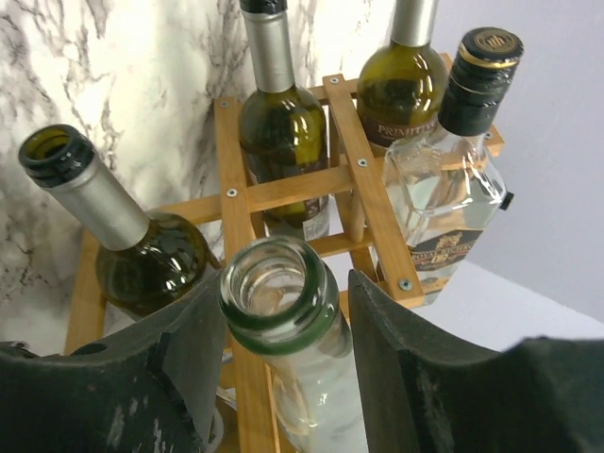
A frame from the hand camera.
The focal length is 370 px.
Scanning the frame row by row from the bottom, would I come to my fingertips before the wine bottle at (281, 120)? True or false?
True.
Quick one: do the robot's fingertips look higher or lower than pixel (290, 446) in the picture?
In the picture, the robot's fingertips appear higher than pixel (290, 446).
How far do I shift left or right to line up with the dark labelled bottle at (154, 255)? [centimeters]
About 8.6 cm to the left, I think.
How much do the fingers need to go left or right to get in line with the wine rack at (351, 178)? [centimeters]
4.3 cm to the right, more or less.
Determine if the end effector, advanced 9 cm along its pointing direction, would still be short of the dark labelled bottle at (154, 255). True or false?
false
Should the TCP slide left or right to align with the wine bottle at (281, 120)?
Going by the photo, left.
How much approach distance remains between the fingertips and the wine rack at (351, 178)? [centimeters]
13.8 cm more.
